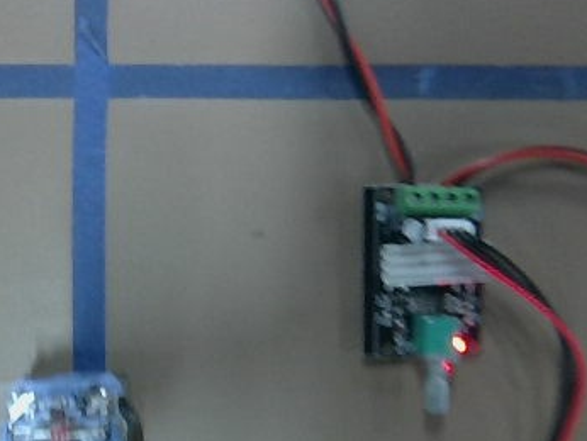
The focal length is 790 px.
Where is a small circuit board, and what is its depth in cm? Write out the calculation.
Location: (421, 289)
Edges: (424, 185), (424, 357)
Size in pixels = 357 - 185 = 172 px
Physical size ≈ 4.8 cm
Depth = focal length · physical size / size in pixels = 790 · 4.8 / 172 = 22.0 cm
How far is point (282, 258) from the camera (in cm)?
23.6
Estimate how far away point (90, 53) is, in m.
0.234
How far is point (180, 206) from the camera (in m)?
0.236
